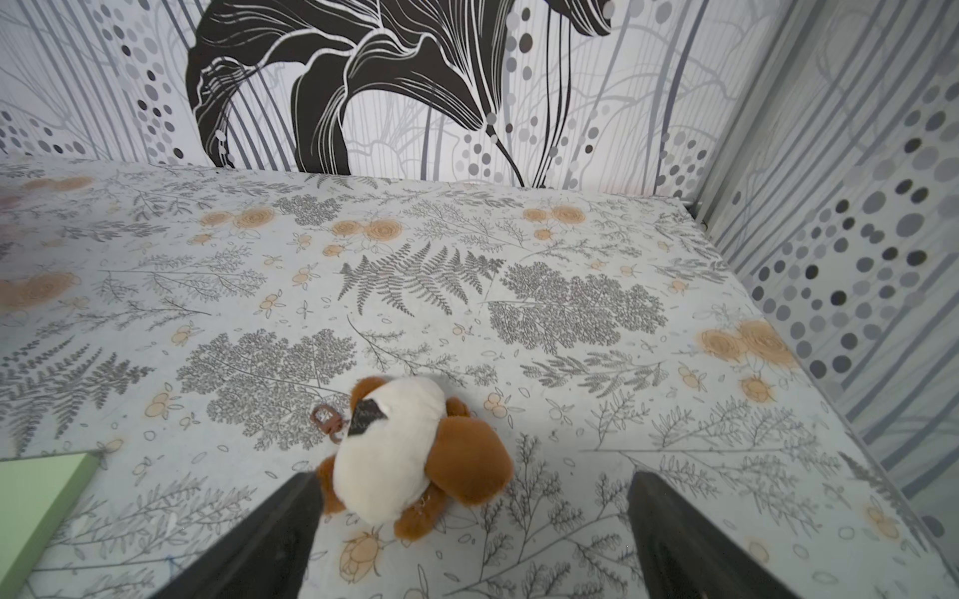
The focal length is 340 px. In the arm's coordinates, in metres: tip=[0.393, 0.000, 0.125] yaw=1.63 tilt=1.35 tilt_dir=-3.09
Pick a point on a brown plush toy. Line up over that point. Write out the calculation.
Brown plush toy: at (417, 454)
Going straight down, the gripper lands at: (467, 588)
Error right in the picture ~ -0.027 m
Error up in the picture ~ 0.042 m
Picture right, in the arm's axes = (cos(yaw), sin(yaw)) = (cos(1.63), sin(1.63)) = (-0.059, 0.998)
Picture up, in the arm's axes = (-sin(yaw), cos(yaw)) = (-0.998, -0.059)
Move = error right * picture right + error up * picture up = -0.027 * (-0.059, 0.998) + 0.042 * (-0.998, -0.059) = (-0.040, -0.029) m
New position = tip + move = (0.393, 0.000) + (-0.040, -0.029) = (0.353, -0.029) m
Distance to move = sqrt((-0.040)**2 + (-0.029)**2) = 0.049 m
Lined up to begin with (within 0.02 m)? 0.049 >= 0.02, so no
